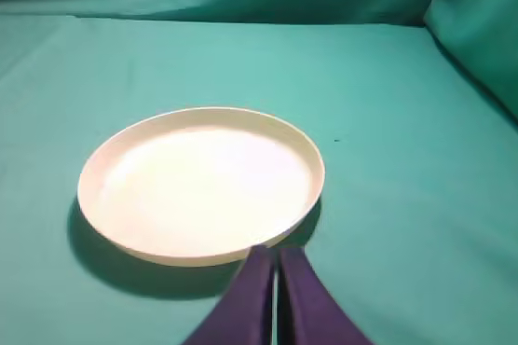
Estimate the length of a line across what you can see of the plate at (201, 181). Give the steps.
True size ≈ 17.9 cm
Edges: (77, 187), (322, 187)
Size in pixels = 322 - 77 = 245 px
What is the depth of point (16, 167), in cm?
39.2
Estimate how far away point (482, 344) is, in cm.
25.7
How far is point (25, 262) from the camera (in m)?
0.306
